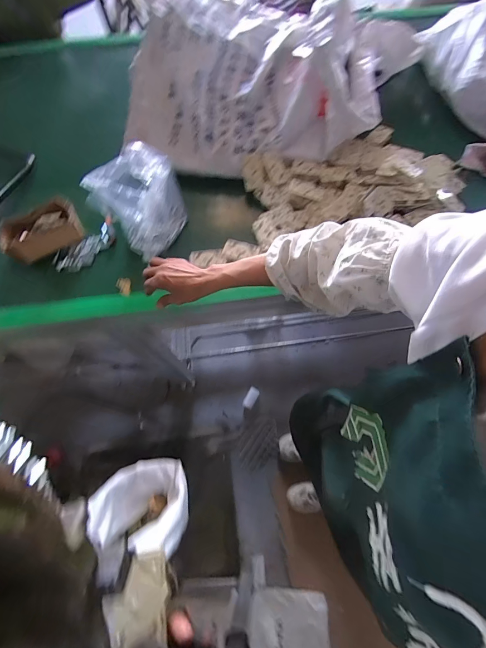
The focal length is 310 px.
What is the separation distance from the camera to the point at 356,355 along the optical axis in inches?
52.67

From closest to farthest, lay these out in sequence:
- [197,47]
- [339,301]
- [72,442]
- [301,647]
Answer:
[339,301], [197,47], [301,647], [72,442]

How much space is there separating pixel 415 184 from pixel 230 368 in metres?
0.964

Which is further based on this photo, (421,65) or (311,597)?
(311,597)

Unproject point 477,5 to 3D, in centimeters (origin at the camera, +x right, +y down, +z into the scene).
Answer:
(66.6, -90.6, 78.8)

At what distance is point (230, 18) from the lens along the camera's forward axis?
31.86 inches

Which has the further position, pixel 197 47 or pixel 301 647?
pixel 301 647

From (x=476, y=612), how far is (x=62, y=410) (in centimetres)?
143.6

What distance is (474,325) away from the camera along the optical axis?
0.205 metres

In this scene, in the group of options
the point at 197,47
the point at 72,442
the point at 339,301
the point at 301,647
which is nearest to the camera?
the point at 339,301

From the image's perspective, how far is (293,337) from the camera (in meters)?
1.406

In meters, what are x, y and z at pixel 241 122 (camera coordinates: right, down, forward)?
(-0.003, -0.498, 0.733)

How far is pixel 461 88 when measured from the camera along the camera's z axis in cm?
78.4

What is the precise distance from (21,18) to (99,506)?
1.876 metres

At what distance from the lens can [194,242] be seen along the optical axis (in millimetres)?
979

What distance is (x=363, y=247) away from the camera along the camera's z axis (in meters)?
0.340

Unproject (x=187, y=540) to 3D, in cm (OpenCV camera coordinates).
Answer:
(-17.9, 70.6, 109.7)

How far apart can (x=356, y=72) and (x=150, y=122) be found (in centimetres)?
54.8

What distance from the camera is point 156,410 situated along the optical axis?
1.391 metres

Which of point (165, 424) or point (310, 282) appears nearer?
point (310, 282)

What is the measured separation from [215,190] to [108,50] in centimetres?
93.5

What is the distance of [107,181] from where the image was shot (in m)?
0.570

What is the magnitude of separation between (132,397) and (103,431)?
17.5 cm
